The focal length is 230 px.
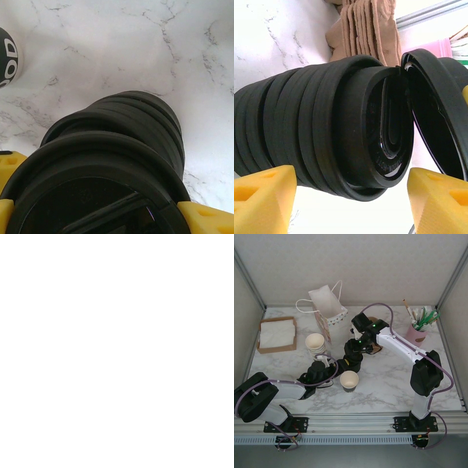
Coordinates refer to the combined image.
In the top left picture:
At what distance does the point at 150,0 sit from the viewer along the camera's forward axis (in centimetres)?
20.0

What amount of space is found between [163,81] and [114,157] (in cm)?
13.7

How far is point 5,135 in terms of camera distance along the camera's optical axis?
0.863 feet

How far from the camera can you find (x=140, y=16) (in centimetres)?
20.4

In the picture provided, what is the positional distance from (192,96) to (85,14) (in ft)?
0.410

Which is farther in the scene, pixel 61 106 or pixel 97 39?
pixel 61 106

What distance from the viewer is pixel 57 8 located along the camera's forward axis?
22.1 cm

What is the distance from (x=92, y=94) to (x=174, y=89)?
78 millimetres

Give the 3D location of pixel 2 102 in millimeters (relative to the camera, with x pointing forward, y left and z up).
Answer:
(256, 137, 17)

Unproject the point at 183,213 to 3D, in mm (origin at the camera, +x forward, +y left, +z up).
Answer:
(85, -25, -36)

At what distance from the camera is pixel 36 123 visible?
0.249 m

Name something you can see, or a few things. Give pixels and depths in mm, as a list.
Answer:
- top black lid (94,175): 80 mm

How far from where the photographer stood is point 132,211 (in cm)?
8.1

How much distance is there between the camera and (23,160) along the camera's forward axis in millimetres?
174

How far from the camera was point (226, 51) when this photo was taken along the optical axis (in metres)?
0.194

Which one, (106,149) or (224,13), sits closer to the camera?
(106,149)

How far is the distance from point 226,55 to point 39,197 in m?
0.182

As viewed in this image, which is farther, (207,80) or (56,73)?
(56,73)
